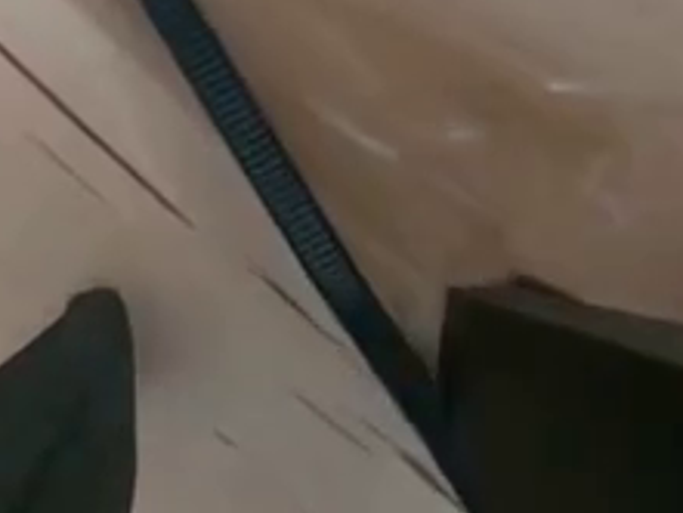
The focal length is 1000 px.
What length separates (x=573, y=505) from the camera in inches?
3.28

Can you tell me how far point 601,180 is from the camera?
95mm

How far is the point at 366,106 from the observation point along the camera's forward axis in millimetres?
91

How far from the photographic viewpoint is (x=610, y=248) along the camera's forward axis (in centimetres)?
9.8

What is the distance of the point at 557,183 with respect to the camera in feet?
0.312

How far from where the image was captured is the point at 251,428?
0.104 metres

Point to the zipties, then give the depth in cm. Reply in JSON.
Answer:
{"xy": [162, 16], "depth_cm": 8.7}

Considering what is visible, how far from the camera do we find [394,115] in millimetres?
92

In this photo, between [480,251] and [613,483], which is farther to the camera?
[480,251]

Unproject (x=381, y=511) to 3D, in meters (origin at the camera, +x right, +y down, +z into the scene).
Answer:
(0.004, 0.026, 0.108)

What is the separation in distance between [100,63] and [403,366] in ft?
0.137

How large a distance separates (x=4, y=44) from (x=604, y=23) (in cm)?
5.4

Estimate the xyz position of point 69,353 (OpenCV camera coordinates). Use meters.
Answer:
(-0.023, 0.008, 0.081)

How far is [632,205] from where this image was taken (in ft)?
0.315

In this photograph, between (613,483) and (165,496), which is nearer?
(613,483)

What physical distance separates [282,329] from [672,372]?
0.137ft

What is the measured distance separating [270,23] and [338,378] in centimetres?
3.6

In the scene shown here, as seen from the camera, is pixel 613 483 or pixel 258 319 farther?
pixel 258 319
